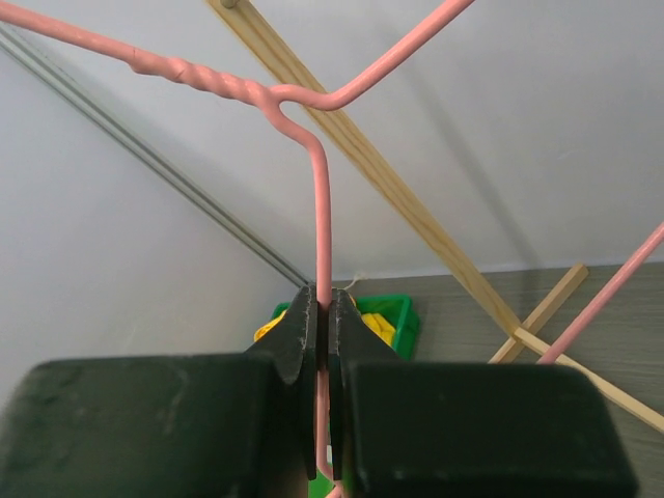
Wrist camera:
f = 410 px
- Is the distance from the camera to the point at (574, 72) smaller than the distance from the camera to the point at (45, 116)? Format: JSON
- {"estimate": true}
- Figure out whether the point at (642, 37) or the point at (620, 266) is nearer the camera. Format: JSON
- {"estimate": "point at (642, 37)"}
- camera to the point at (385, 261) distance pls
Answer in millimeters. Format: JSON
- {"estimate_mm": 829}
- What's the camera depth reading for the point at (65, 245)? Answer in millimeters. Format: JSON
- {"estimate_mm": 704}
